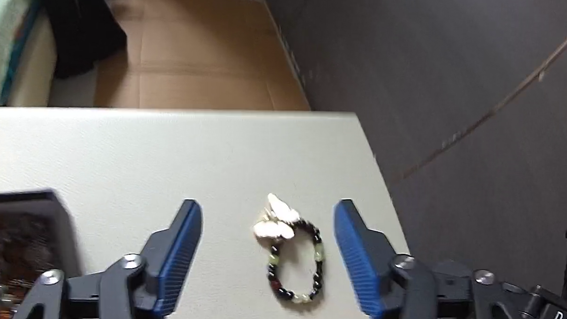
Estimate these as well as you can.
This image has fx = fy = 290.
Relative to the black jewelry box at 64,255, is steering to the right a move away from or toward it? Away from.
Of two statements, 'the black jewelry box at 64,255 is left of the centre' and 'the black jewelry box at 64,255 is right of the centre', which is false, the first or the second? The second.
